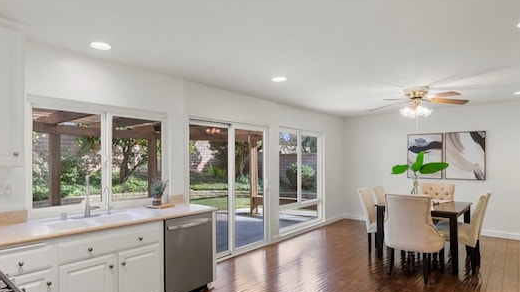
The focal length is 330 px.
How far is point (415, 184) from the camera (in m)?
4.574
